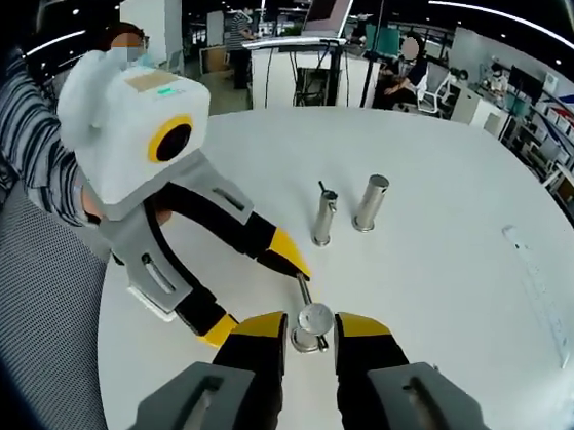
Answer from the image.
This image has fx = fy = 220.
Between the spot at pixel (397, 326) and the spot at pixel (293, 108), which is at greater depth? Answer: the spot at pixel (293, 108)
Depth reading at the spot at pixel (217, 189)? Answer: approx. 5.7 in
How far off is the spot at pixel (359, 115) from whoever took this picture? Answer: approx. 18.1 in
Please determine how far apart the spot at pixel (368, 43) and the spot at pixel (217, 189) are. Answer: approx. 73.1 in
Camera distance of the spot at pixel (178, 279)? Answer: approx. 4.1 in
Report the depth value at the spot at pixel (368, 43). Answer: approx. 48.4 in
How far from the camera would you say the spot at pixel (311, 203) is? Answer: approx. 10.0 in
